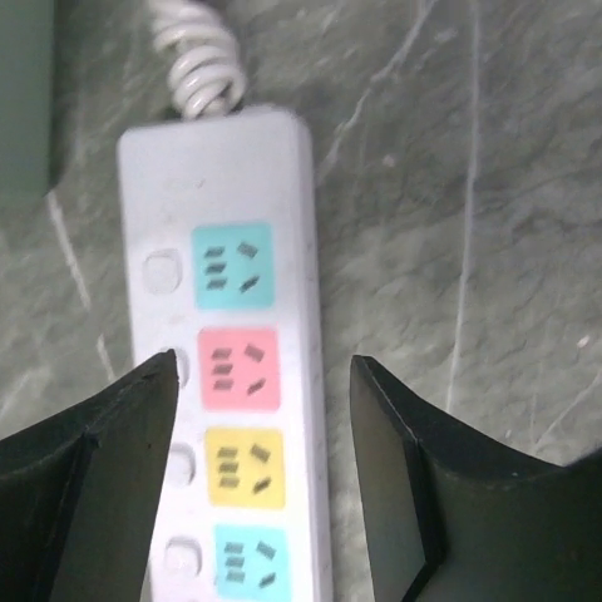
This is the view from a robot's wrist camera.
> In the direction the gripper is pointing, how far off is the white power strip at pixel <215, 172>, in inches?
3.8
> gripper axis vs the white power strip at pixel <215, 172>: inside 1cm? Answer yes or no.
no
